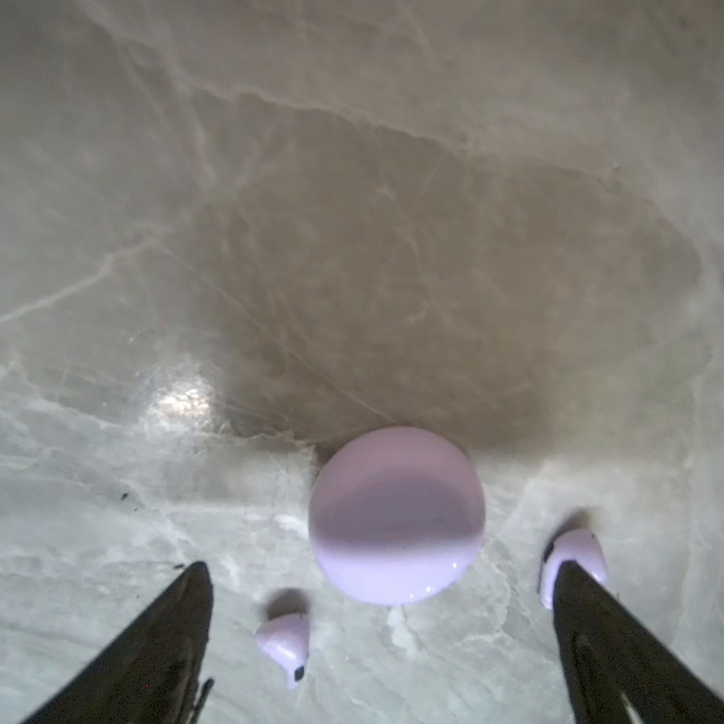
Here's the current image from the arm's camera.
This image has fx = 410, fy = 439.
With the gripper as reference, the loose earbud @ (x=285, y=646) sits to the left.
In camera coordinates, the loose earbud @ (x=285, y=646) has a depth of 0.124 m.
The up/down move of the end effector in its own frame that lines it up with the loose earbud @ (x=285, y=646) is 0.042 m down.
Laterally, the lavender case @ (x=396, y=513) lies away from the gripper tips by 0.004 m right.
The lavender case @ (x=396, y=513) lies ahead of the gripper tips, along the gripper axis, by 0.014 m.
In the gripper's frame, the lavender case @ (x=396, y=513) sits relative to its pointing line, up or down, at 0.008 m up.
